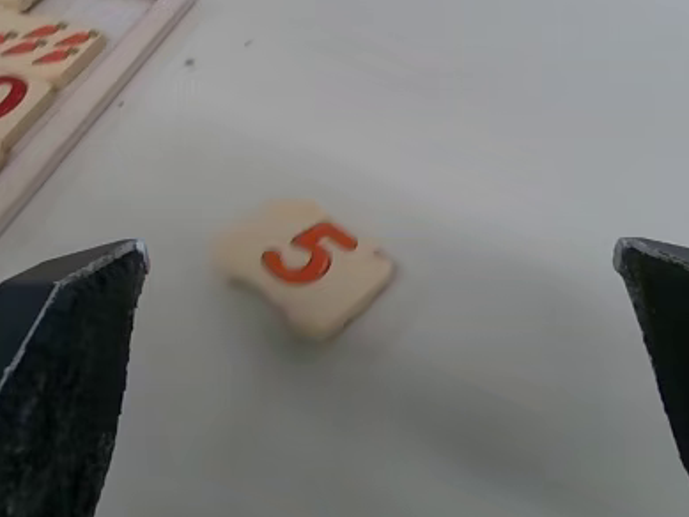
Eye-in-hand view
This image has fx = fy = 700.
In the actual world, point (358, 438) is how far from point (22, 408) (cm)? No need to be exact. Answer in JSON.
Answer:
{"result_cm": 8}
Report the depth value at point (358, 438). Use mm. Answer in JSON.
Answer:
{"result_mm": 131}
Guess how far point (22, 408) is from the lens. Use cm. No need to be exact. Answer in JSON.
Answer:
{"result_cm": 6}
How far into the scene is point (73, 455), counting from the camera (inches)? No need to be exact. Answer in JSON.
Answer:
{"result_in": 3}
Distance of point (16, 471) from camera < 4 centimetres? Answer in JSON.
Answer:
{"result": false}
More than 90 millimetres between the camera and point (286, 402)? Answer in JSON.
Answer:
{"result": true}
